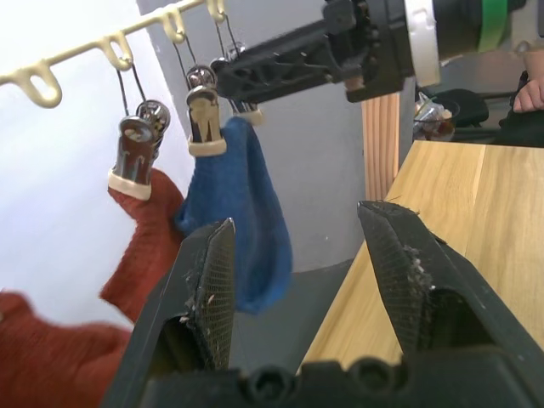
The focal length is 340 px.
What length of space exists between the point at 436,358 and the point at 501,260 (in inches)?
13.82

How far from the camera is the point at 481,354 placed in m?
0.055

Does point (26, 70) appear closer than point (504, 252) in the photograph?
Yes

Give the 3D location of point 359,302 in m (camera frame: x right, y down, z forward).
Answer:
(0.081, 0.094, 0.323)

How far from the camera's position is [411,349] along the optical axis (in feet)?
0.239

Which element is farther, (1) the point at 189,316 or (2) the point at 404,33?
(2) the point at 404,33

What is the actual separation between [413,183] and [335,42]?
0.357m

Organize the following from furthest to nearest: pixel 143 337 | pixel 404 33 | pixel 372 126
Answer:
pixel 372 126, pixel 404 33, pixel 143 337

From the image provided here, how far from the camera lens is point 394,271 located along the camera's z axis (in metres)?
0.077

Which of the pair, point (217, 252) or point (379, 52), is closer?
point (217, 252)

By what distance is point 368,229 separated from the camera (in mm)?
99

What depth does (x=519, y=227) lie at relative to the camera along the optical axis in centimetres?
36.8

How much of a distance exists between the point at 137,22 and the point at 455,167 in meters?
0.464

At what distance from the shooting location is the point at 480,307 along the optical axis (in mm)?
61

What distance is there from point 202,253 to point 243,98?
0.125 metres

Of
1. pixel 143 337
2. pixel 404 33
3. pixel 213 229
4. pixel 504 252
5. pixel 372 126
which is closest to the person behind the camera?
pixel 143 337

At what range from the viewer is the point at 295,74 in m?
0.166

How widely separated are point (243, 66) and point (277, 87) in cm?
2.0

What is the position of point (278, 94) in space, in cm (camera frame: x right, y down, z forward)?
(0.1, -5.9, 18.0)

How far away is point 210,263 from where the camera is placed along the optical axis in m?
0.076

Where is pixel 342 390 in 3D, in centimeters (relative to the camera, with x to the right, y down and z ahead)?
(1.1, 2.9, 5.3)

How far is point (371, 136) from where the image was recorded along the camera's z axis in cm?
54.2

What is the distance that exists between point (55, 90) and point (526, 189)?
483 millimetres
